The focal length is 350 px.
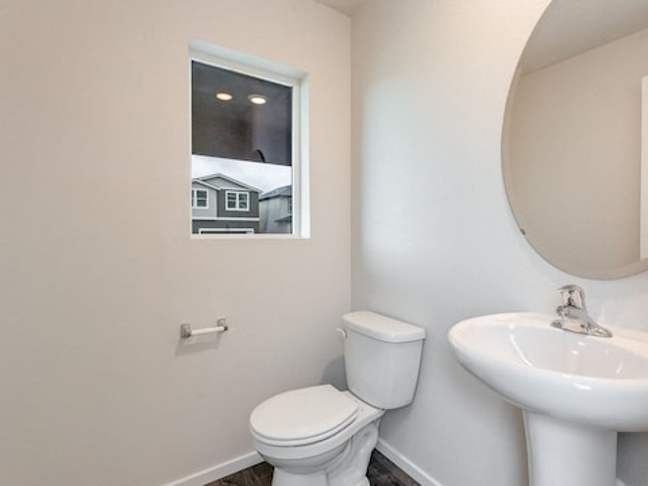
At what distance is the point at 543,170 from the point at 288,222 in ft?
4.32

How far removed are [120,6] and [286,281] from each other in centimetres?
134

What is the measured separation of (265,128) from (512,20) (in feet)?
4.19

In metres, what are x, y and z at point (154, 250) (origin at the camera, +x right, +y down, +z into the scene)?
(-0.70, 0.03, 1.58)

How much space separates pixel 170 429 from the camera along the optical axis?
5.35 feet

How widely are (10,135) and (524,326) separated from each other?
182 cm

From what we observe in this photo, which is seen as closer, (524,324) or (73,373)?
(524,324)

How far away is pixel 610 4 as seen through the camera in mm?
916

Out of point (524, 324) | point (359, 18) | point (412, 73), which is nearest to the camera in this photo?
point (524, 324)

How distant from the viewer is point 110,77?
1483mm

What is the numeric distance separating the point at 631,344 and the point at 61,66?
80.3 inches

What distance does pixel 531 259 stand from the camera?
1.11m

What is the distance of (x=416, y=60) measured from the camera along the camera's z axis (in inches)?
60.8

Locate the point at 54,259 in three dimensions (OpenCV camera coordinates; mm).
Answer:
(-978, 62, 1423)

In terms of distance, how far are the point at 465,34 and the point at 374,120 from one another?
60 centimetres

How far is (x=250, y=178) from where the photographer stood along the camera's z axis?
6.33 ft

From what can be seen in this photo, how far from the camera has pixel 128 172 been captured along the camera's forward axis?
1.52 metres

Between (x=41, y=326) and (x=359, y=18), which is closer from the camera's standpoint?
(x=41, y=326)

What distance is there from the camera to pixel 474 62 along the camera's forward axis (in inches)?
50.1

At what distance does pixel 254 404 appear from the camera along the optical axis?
5.94 ft

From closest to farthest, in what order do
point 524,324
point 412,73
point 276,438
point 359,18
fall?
point 524,324 < point 276,438 < point 412,73 < point 359,18

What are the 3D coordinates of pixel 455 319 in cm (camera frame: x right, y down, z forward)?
(55, 31, 139)

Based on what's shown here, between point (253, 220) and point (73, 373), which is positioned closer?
point (73, 373)
